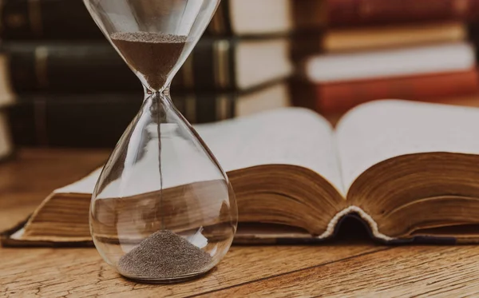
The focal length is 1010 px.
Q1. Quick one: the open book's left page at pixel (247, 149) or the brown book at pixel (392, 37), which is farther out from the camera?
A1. brown book

